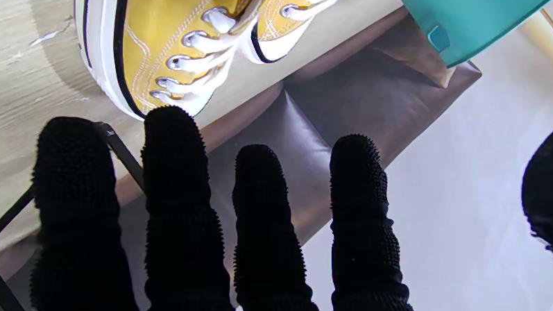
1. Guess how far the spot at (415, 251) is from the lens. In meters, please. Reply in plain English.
The spot at (415, 251) is at a depth of 0.573 meters.
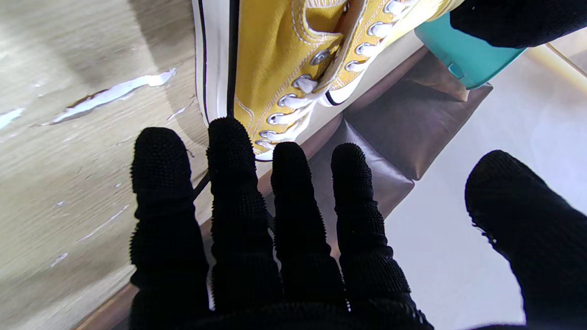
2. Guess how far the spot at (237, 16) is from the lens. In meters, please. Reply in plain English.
The spot at (237, 16) is at a depth of 0.103 meters.
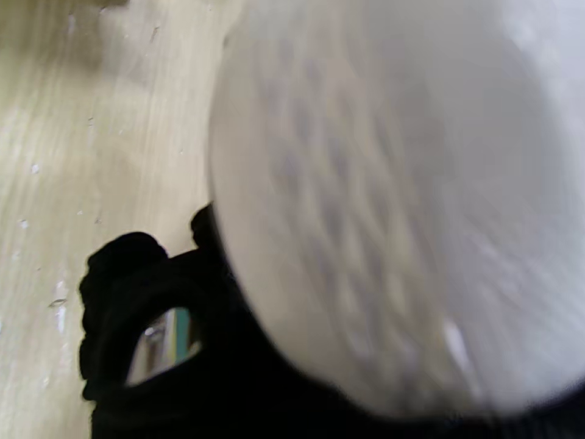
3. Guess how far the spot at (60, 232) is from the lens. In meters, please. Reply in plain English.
The spot at (60, 232) is at a depth of 0.192 meters.
